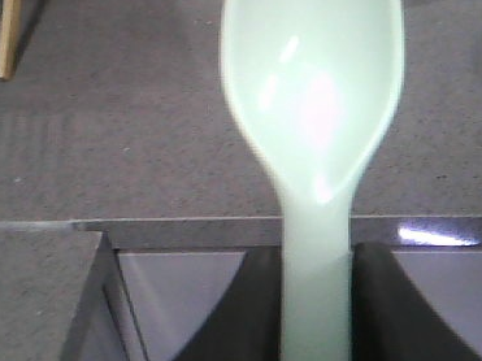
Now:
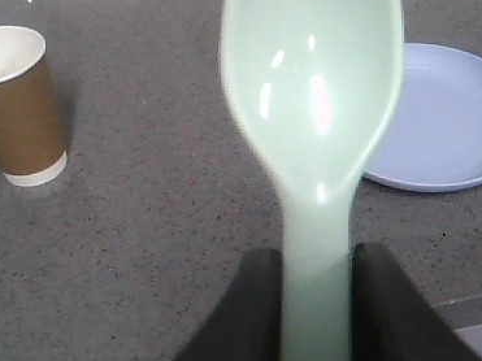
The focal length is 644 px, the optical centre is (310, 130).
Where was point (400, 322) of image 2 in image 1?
on the gripper
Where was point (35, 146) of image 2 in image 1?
hidden
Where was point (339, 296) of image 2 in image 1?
moved
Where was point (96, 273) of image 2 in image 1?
hidden
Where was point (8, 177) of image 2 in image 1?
hidden
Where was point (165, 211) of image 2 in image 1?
hidden
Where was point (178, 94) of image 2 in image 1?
hidden
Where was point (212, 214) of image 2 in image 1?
[416, 117]
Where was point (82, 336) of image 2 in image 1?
hidden
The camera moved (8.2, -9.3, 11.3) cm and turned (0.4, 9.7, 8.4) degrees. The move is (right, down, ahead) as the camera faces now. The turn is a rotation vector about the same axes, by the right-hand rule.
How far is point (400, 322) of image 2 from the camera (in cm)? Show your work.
Match in image 1: it moves with the camera, so can't triangulate
Depth by eye ≈ 8.9 cm
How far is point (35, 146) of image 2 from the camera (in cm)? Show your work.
Match in image 1: hidden, so can't triangulate
Depth by eye ≈ 58.6 cm
